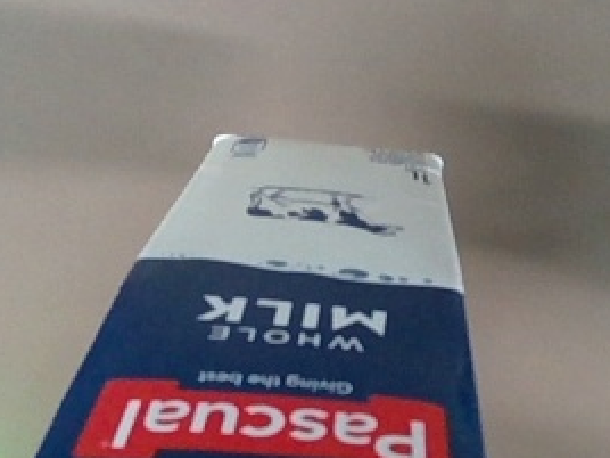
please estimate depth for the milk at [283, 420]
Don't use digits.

Thirteen centimetres

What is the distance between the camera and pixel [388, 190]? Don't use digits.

Twenty-two centimetres

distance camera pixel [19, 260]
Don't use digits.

Fifty-four centimetres

